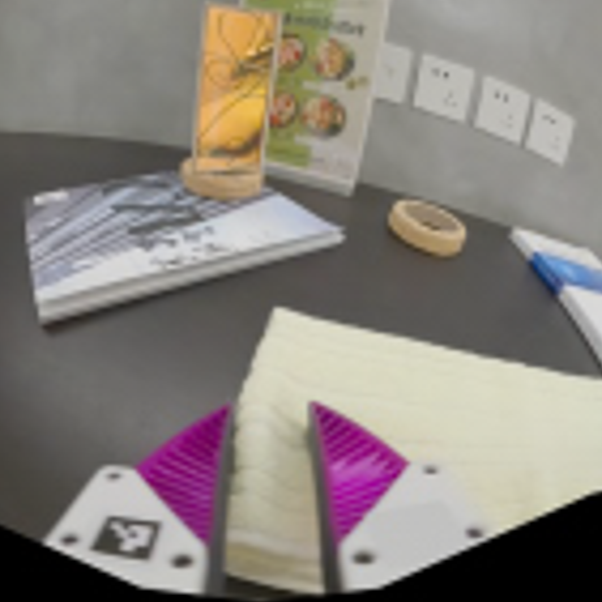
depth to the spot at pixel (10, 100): 56.3 cm
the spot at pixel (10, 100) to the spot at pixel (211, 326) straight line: 81.5 cm
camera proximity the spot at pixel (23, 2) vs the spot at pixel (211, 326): the spot at pixel (211, 326)
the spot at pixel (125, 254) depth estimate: 29.5 cm
